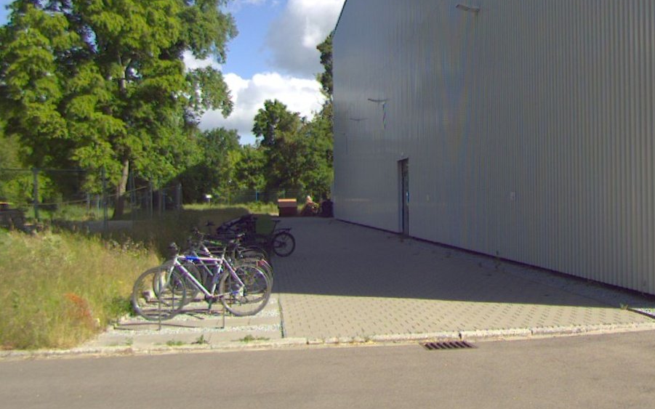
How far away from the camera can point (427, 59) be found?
22592 mm

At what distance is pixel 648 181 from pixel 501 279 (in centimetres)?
326

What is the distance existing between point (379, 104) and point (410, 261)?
58.1ft

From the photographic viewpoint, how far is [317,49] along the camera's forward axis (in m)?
75.7

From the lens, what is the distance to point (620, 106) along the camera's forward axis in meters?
10.1

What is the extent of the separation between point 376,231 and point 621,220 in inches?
728

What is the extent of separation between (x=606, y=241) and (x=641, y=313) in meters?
2.49

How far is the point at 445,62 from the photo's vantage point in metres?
20.2

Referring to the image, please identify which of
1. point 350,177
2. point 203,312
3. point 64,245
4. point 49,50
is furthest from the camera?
point 49,50

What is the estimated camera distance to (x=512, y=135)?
14.8 meters

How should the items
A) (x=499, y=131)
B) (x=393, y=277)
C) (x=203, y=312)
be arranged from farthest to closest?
1. (x=499, y=131)
2. (x=393, y=277)
3. (x=203, y=312)

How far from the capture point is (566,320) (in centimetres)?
801

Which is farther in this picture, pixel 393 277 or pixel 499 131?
pixel 499 131

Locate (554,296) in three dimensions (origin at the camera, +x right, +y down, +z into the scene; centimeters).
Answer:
(325, 126, 997)

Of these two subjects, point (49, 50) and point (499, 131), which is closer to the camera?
point (499, 131)

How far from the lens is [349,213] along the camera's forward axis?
45.2m

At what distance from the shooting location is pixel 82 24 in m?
49.3

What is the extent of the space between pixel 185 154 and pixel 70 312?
5446 centimetres

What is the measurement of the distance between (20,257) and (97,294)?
5.05 feet

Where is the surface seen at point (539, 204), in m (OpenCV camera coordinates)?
(4.07, 0.00, 13.36)

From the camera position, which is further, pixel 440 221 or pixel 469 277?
pixel 440 221

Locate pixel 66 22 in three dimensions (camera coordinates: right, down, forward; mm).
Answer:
(-17017, -11591, 49057)

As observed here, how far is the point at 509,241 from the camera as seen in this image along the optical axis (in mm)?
15054
